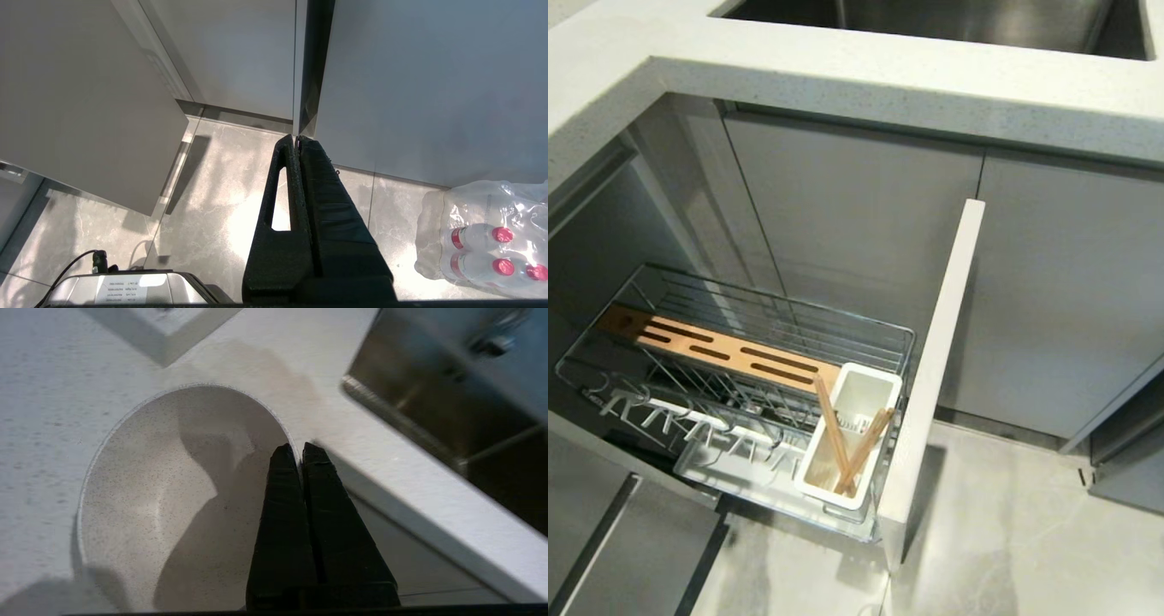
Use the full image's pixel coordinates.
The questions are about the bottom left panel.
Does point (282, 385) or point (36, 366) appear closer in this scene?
point (36, 366)

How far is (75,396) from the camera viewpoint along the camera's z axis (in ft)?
0.798

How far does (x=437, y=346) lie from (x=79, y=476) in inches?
31.70

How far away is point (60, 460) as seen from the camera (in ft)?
0.710

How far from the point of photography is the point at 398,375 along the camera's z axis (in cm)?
70.7

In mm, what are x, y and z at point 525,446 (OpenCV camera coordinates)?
(625, -50, 671)

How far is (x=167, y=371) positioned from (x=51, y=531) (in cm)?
18.1

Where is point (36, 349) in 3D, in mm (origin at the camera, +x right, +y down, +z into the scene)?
(-219, -109, 254)

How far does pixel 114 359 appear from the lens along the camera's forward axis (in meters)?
0.273

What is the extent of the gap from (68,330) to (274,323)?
0.279 meters

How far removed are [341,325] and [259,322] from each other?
0.197 m

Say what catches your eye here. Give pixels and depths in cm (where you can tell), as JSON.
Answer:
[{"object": "speckled countertop", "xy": [51, 393], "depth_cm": 23.8}, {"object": "off-white bowl", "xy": [171, 492]}]

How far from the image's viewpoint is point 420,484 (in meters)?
0.387

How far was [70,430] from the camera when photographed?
22.8cm

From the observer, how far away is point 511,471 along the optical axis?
654 millimetres

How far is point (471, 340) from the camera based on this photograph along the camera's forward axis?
656 mm

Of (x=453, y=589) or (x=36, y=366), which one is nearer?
(x=36, y=366)

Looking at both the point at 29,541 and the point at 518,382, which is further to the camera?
the point at 518,382
